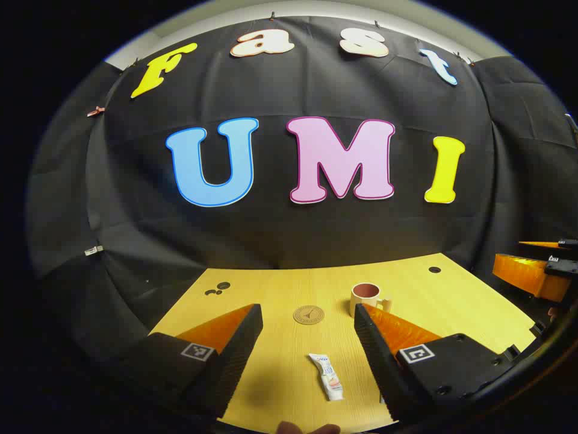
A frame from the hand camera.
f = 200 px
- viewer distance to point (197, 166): 59 cm
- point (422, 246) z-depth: 68 cm
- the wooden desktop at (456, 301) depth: 39 cm
